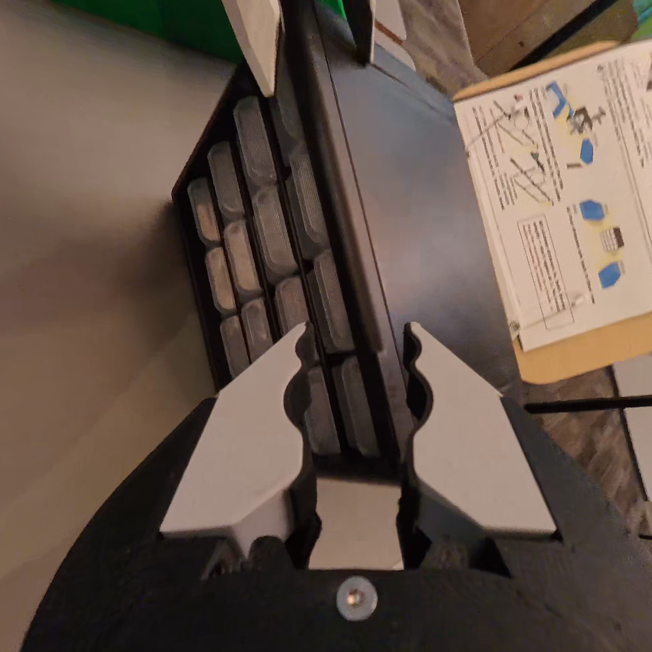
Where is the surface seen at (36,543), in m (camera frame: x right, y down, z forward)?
(-0.188, 0.144, 0.236)

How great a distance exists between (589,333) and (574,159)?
194 mm

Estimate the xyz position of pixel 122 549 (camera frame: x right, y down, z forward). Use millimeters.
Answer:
(-34, 38, 59)

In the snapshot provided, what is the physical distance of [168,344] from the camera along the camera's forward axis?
320 mm

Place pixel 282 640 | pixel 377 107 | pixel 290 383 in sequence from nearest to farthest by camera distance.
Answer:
pixel 282 640
pixel 290 383
pixel 377 107

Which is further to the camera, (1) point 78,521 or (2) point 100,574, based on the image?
(1) point 78,521

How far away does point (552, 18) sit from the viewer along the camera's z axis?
8.487 feet

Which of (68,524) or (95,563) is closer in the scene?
(95,563)

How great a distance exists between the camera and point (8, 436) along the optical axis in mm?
245

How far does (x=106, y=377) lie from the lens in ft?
0.941

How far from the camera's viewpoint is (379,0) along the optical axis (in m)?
0.701

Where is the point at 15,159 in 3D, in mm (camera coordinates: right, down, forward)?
(-227, -121, 296)

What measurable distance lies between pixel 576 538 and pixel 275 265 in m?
0.208

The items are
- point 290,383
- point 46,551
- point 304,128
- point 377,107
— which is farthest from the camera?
point 46,551

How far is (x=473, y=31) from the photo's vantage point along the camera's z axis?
9.360 ft

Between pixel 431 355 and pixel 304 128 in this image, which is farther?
pixel 304 128

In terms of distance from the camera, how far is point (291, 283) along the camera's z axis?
22.5cm

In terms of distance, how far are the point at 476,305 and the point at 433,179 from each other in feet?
0.297

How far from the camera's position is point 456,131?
0.919 ft

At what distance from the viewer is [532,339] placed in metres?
0.372

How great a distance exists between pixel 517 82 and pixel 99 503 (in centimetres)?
56.2

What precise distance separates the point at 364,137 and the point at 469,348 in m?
0.138

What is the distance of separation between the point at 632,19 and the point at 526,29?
37.08 inches
